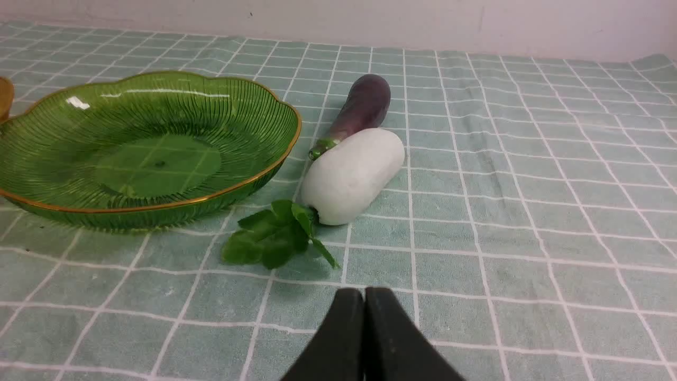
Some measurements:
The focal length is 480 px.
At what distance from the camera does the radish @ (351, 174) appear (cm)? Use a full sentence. From where the picture was taken, the radish @ (351, 174) is about 35.1 cm away.
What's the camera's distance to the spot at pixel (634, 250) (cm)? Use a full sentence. The camera sees the spot at pixel (634, 250) at a depth of 36.3 cm.
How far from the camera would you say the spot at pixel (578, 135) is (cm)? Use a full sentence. The spot at pixel (578, 135) appears at a camera distance of 51.8 cm.
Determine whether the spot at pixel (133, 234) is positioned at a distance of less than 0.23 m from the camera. no
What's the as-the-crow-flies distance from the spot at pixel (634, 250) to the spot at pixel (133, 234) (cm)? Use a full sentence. As the crow flies, the spot at pixel (634, 250) to the spot at pixel (133, 234) is 37.3 cm.
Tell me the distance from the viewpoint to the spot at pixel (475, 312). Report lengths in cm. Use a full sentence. The spot at pixel (475, 312) has a depth from the camera of 30.6 cm.
